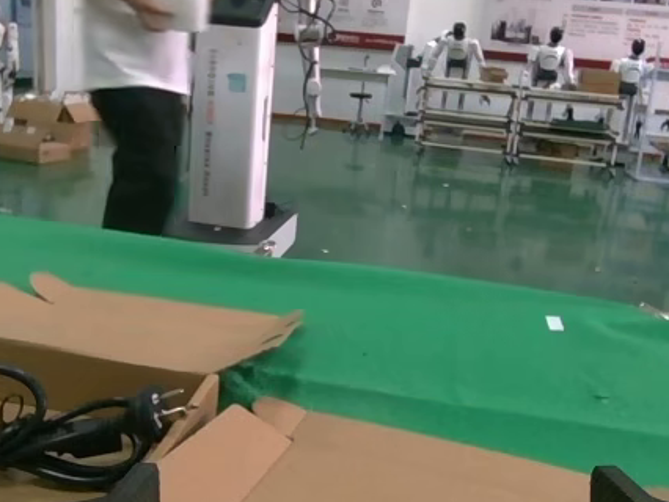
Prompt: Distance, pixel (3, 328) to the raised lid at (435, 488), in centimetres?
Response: 36.7 cm

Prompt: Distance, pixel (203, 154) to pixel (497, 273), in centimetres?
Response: 161.0 cm

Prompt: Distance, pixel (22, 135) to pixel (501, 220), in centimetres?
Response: 365.0 cm

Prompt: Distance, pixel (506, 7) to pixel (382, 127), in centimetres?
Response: 171.0 cm

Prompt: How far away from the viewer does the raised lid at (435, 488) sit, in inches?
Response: 16.2 in

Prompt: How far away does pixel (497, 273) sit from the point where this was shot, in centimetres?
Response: 319.1 cm

